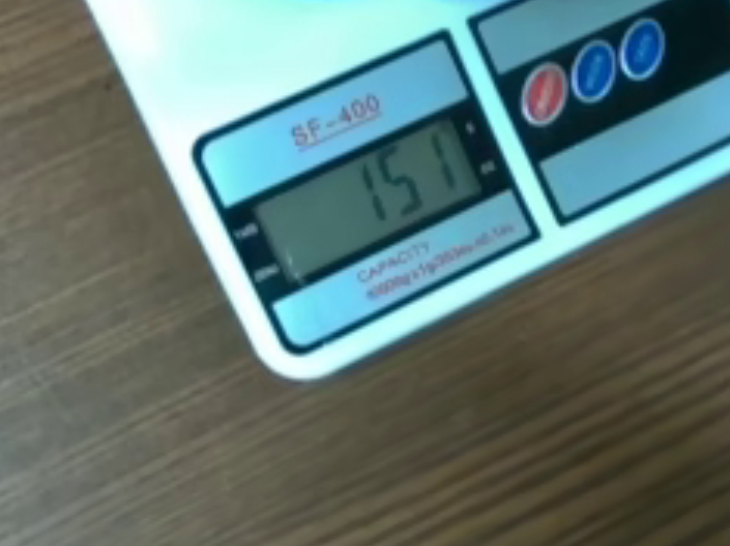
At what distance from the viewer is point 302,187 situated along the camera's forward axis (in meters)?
0.24

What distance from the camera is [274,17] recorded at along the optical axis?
0.776 feet

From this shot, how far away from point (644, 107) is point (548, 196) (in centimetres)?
3.4

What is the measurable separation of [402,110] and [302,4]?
3.4cm

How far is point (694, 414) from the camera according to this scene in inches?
10.35

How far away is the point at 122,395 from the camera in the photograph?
24.8 centimetres

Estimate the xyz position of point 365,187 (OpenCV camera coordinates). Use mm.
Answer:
(0, -20, 240)

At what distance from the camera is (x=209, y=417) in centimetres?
24.9

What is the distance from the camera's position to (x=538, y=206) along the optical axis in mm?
246

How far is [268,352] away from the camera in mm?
237

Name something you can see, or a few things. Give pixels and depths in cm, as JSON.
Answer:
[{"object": "display", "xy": [371, 212], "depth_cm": 24.0}]

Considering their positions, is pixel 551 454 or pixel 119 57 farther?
pixel 551 454

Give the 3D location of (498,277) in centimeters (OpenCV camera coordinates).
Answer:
(3.3, 0.1, 24.5)

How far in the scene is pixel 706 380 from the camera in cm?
26.4

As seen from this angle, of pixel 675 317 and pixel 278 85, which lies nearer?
pixel 278 85

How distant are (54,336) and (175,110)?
63 mm

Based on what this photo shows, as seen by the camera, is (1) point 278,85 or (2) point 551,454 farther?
(2) point 551,454

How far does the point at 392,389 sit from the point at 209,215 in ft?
0.21
